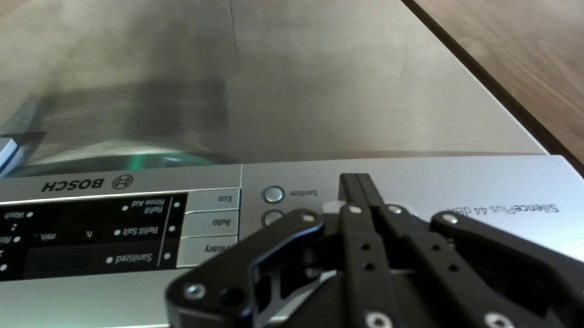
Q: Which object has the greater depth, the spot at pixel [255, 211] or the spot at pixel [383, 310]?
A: the spot at pixel [255, 211]
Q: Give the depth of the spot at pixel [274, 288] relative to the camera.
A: approximately 4.2 inches
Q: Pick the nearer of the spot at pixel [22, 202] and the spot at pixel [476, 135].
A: the spot at pixel [22, 202]
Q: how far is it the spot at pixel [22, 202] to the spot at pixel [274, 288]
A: approximately 6.7 inches
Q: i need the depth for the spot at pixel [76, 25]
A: approximately 19.2 inches
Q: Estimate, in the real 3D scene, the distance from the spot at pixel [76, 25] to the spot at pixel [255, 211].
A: approximately 19.1 inches
